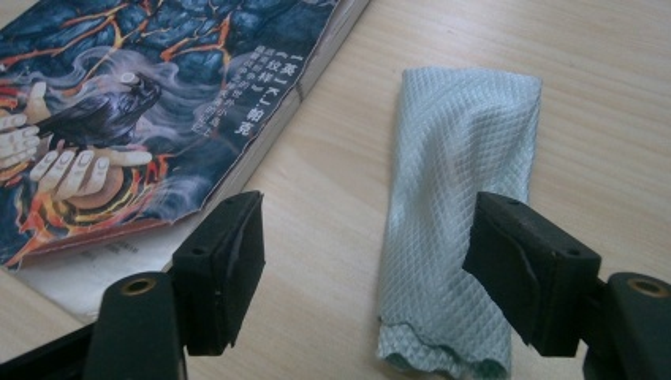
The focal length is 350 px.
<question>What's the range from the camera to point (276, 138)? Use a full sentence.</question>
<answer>The depth of point (276, 138) is 175 mm.</answer>
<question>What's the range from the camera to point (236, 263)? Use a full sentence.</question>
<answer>The depth of point (236, 263) is 75 mm.</answer>
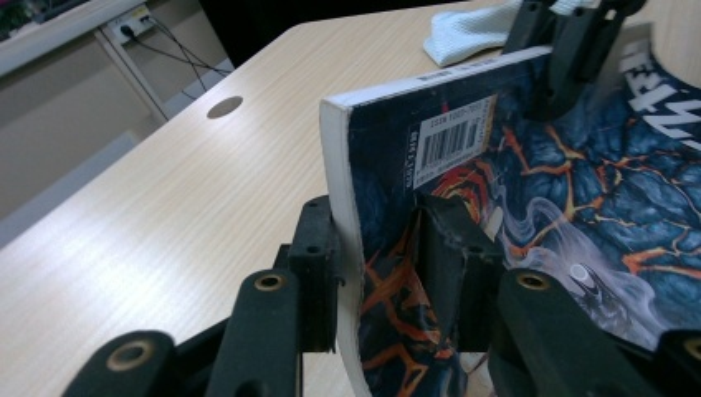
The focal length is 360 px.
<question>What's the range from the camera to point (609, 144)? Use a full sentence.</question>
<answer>The depth of point (609, 144) is 199 mm.</answer>
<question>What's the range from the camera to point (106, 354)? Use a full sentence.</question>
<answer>The depth of point (106, 354) is 55 mm.</answer>
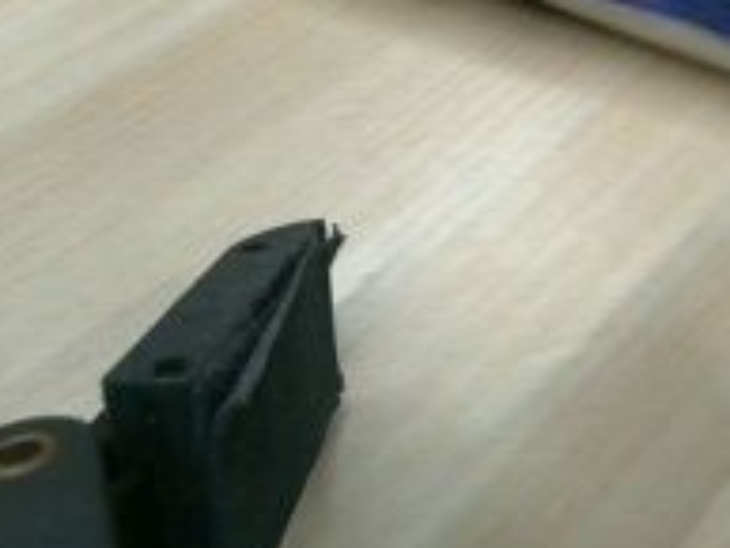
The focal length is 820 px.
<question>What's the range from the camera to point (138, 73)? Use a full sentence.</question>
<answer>The depth of point (138, 73) is 131 mm.</answer>
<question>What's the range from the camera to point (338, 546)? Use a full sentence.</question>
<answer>The depth of point (338, 546) is 105 mm.</answer>
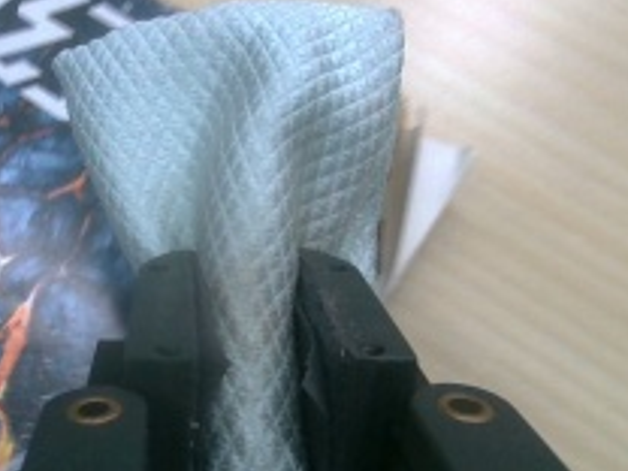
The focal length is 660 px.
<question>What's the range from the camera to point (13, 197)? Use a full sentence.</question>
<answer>The depth of point (13, 197) is 153 mm.</answer>
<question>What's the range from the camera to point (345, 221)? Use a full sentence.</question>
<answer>The depth of point (345, 221) is 123 mm.</answer>
